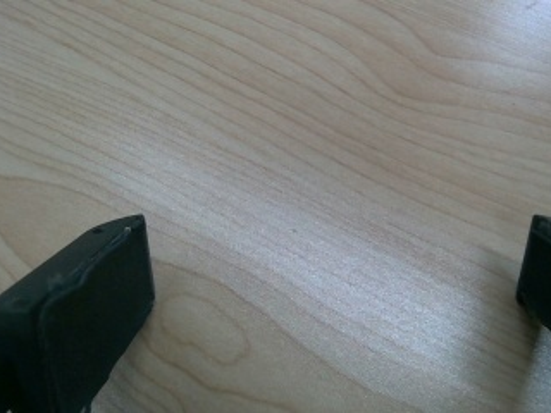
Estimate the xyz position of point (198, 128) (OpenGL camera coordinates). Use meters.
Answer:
(-0.024, 0.025, -0.122)

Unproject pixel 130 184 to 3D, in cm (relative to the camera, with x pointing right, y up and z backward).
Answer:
(-4.3, 0.6, -11.4)

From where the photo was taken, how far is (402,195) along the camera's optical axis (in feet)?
0.35

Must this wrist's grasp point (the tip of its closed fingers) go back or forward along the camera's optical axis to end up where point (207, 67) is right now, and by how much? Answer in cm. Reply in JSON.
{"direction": "forward", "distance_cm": 2.2}

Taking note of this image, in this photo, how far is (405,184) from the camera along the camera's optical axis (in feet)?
0.35

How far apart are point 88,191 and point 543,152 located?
0.455 ft

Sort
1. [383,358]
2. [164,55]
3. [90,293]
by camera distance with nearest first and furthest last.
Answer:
[90,293] < [383,358] < [164,55]

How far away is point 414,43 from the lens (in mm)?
134

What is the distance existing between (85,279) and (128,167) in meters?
0.06

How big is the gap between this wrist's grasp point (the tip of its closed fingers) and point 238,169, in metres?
0.03

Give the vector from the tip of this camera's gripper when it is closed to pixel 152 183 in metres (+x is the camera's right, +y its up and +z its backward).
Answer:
(-0.053, 0.015, -0.002)

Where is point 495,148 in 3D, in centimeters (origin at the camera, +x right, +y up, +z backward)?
(6.8, 1.8, -11.2)

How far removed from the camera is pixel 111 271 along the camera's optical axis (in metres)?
0.07

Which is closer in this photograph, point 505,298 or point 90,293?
point 90,293

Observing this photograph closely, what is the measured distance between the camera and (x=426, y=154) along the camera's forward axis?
112 mm

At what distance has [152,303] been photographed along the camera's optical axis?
0.10m

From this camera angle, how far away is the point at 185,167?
11.5 cm

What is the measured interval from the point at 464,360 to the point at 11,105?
158mm

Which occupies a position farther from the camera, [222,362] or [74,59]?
[74,59]

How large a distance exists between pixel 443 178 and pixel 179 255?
0.08 metres

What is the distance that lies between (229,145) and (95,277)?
63 mm

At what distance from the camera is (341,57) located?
0.13m

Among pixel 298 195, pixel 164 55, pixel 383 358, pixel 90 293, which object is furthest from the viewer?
pixel 164 55

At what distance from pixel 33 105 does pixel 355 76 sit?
0.359 ft

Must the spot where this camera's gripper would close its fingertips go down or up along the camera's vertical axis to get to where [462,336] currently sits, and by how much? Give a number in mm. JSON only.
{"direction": "down", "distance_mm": 24}

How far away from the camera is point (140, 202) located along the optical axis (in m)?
0.11

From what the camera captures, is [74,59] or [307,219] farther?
[74,59]
